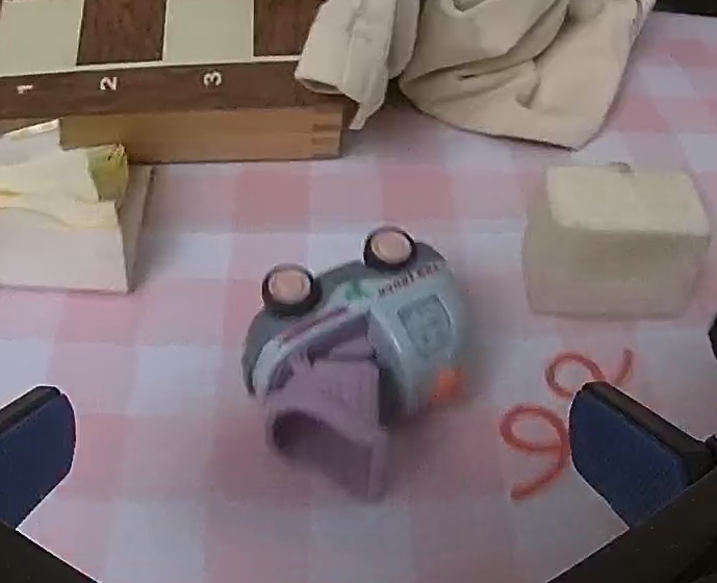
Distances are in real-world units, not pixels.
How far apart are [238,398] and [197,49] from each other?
0.117 metres

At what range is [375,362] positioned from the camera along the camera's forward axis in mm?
190

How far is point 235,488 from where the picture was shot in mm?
203

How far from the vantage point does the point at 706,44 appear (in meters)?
0.368

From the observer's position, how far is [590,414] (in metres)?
0.131

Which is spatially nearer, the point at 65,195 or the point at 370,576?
the point at 370,576

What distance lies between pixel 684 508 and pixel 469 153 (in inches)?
9.14

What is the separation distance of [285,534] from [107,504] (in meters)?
0.048

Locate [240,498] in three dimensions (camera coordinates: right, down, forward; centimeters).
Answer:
(-3.1, 5.5, 20.1)

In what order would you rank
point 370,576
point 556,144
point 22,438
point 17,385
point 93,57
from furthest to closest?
1. point 556,144
2. point 93,57
3. point 17,385
4. point 370,576
5. point 22,438

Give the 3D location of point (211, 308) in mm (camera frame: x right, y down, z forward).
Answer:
(-46, 6, 244)

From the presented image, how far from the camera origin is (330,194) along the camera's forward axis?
0.281m

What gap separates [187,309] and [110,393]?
38mm

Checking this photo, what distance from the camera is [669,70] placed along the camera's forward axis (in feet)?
1.147

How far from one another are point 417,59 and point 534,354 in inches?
4.95

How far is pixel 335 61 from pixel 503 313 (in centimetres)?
9.5

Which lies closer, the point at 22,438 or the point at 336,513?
the point at 22,438

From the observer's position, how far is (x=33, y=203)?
22.2 cm

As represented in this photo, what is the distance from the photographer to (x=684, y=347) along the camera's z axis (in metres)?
0.238

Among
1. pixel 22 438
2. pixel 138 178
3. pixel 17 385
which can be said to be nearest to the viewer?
pixel 22 438

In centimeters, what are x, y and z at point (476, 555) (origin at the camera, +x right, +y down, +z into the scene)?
(3.1, 6.9, 19.3)

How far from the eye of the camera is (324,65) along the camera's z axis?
21.8cm
